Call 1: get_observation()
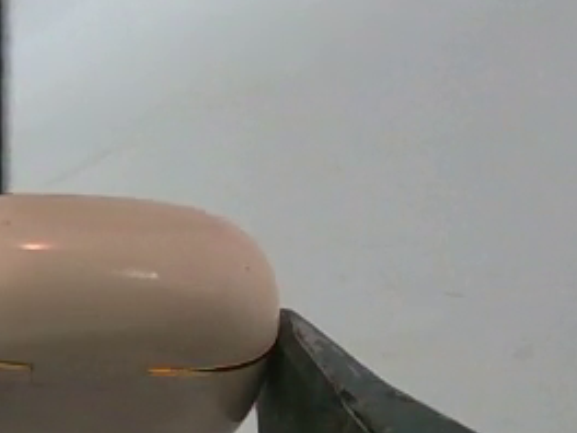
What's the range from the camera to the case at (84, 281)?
~11.8 cm
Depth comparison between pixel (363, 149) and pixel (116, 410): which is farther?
pixel (363, 149)
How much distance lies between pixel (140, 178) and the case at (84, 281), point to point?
~37.4 cm
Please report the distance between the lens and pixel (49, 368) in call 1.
~12.1 cm
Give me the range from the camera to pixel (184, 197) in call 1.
~47.9 cm
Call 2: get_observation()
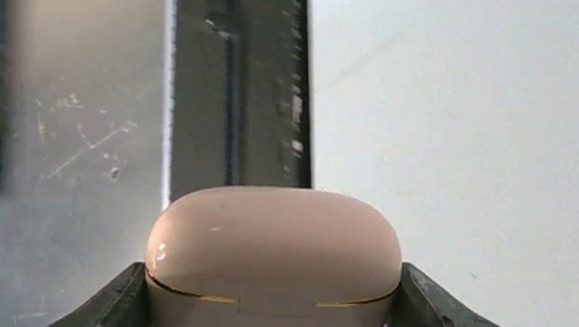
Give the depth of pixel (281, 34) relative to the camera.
~41.3 cm
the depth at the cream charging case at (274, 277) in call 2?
~11.9 cm
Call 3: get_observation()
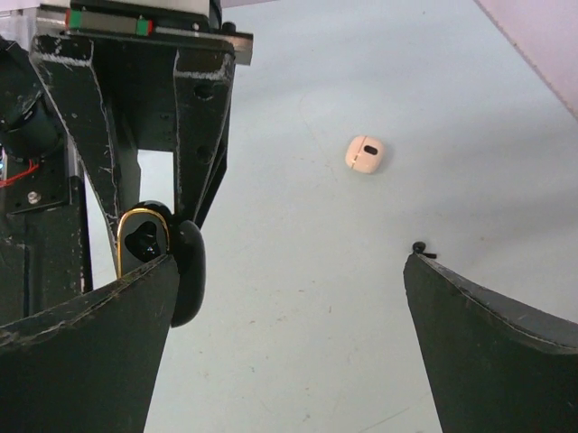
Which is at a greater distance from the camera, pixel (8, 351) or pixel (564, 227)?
pixel (564, 227)
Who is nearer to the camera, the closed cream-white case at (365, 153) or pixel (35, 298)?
pixel (35, 298)
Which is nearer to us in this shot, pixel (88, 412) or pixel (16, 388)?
pixel (16, 388)
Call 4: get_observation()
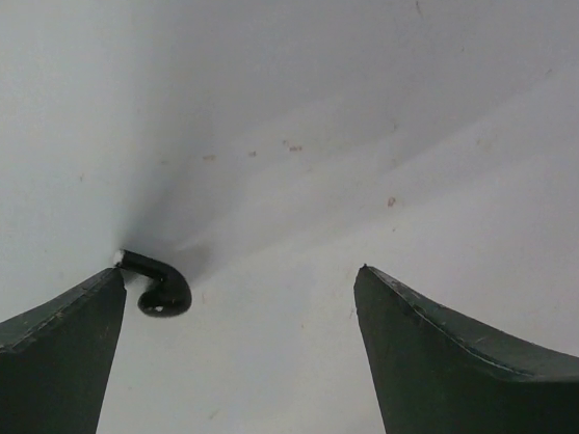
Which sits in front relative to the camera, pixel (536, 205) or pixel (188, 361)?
pixel (188, 361)
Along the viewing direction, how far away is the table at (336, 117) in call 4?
~15.9 cm
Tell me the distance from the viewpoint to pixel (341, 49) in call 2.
~38.2 cm
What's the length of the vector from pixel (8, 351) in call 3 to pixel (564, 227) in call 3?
~58.0 cm
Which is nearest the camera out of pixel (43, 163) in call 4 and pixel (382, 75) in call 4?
pixel (43, 163) in call 4
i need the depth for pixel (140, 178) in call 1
~48.8 cm
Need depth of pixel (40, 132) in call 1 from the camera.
~50.8 cm
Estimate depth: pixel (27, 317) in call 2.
~55.9 cm
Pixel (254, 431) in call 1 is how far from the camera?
~43.2 cm
